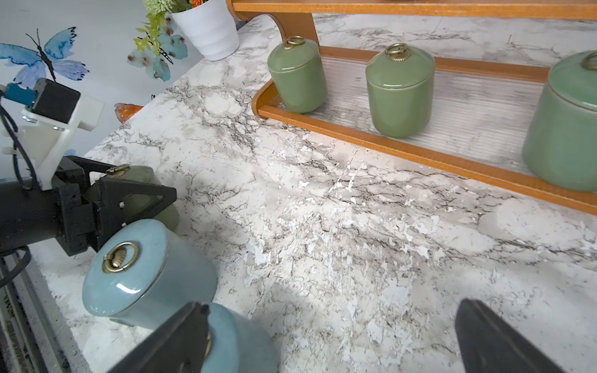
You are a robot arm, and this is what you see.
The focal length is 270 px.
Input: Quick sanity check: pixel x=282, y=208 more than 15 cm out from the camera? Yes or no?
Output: Yes
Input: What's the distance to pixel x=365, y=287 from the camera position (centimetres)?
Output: 25.3 cm
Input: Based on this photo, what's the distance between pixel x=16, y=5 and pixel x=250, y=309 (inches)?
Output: 25.2 in
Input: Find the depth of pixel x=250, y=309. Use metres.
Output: 0.281 m
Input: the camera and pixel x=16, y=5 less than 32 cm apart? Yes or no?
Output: No
